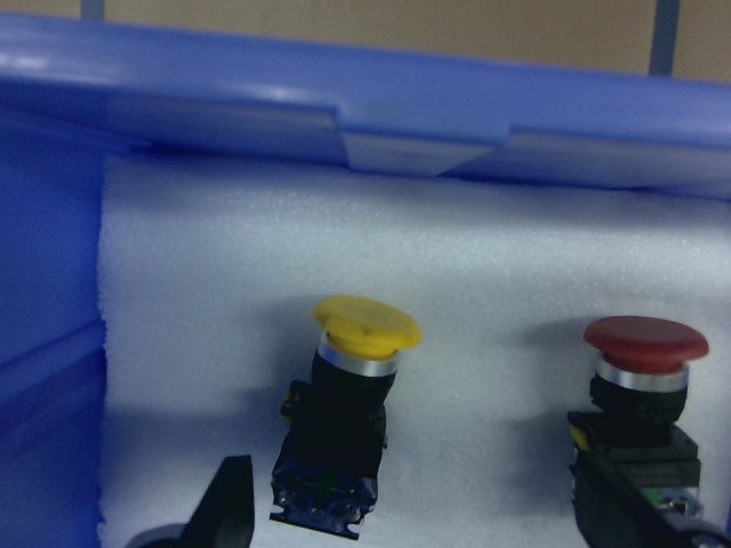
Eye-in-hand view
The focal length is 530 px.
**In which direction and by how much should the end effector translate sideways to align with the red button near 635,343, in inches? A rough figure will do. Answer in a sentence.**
Taken left-right from the claw, the red button near 635,343 is located 3 in right.

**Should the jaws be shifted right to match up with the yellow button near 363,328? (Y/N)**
N

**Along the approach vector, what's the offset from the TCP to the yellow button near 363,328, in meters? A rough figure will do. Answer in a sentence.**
Ignoring sideways offset, the yellow button near 363,328 is ahead of the fingertips along the tool axis by 0.02 m.

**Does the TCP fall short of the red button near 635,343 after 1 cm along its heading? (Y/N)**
Y

